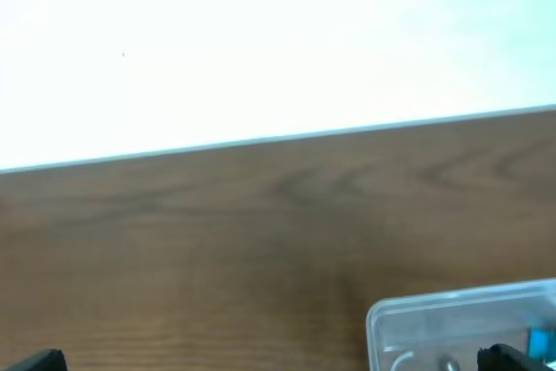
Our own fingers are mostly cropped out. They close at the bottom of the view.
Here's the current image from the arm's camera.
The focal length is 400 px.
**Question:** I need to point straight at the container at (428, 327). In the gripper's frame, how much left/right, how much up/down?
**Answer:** 136mm to the right; 187mm down

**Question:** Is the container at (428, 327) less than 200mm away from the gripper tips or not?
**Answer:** No

